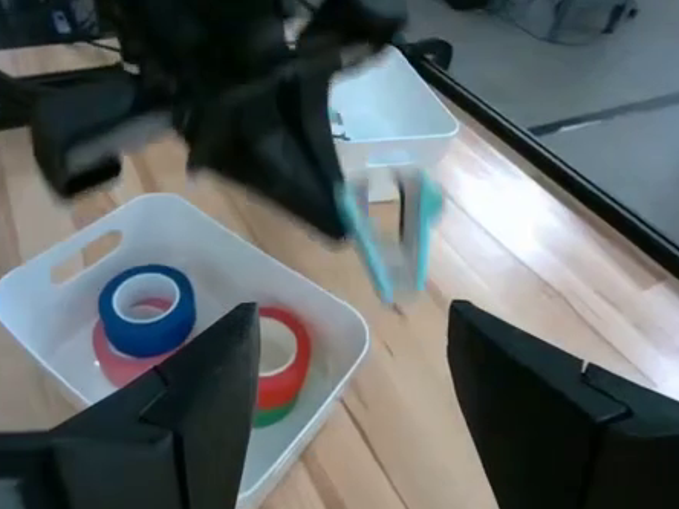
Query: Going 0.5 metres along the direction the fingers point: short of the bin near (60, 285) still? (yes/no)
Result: No
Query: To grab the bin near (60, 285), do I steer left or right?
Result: Left
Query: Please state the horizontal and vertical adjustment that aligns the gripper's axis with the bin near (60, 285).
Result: Left by 0.181 metres / down by 0.083 metres
